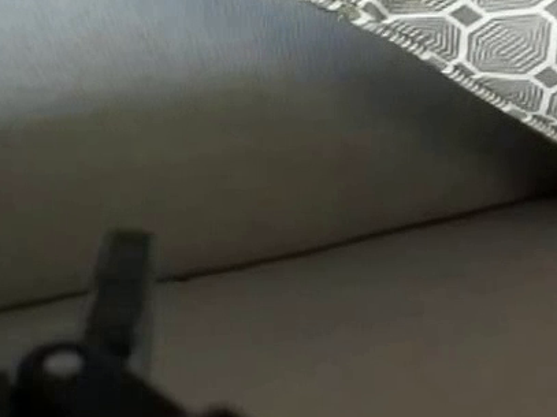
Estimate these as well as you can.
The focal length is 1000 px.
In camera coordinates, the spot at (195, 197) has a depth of 61.2 centimetres.
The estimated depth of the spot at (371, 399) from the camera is 52.6 centimetres.
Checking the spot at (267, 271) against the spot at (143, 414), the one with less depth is the spot at (143, 414).
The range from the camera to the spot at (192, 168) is 60.4 centimetres.
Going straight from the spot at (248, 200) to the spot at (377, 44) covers 12.6 centimetres.
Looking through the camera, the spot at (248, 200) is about 62.9 centimetres away.
